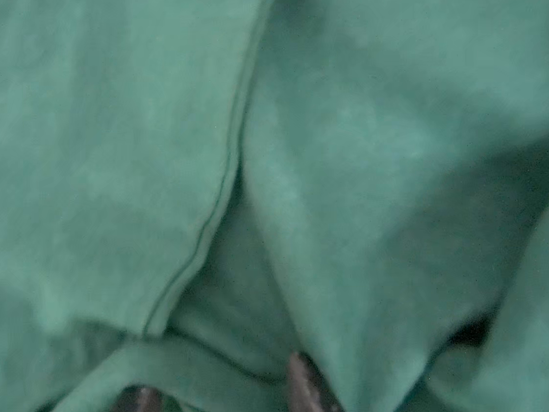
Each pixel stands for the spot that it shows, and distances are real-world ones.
I want to know how far the point at [331, 88] is from the point at [303, 52].
=> Approx. 12 millimeters
How far are the point at [84, 18] and the point at [188, 62] from each other?
=> Approx. 38 millimeters
How far is the point at [84, 18] from me, looking through this camera?
=> Approx. 93 millimeters
For this image, determine the depth of the point at [191, 237].
=> Approx. 100 millimeters
